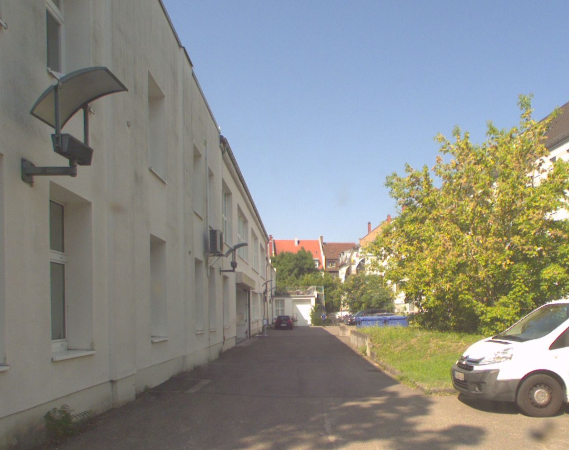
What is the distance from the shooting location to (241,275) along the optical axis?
2261cm

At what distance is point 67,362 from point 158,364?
154 inches

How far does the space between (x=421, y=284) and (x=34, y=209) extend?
14.4 m

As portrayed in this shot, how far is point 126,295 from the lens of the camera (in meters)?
7.88

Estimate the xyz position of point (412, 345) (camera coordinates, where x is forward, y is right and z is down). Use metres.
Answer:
(14.40, 4.37, 4.05)

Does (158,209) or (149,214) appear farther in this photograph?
(158,209)

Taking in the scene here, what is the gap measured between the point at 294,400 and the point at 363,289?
185 feet

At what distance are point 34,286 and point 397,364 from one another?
9533mm

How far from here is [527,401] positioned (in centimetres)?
610

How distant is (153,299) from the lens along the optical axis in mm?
10576

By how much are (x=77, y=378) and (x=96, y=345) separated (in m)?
0.71

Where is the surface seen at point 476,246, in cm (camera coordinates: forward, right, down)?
(1487, 659, 75)

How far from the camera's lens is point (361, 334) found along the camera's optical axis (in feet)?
57.4

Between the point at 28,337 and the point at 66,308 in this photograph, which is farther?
the point at 66,308

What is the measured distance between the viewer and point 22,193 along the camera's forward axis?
211 inches

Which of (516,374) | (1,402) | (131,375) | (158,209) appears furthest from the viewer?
(158,209)

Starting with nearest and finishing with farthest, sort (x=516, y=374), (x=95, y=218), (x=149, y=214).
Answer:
1. (x=516, y=374)
2. (x=95, y=218)
3. (x=149, y=214)

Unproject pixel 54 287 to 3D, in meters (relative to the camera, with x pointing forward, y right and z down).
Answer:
(6.01, -3.06, 0.85)

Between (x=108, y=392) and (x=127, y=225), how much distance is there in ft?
9.60

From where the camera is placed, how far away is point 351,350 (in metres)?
18.2

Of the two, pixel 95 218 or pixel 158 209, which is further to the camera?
pixel 158 209

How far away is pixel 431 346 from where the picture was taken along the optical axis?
13845 millimetres

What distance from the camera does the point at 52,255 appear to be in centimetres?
597
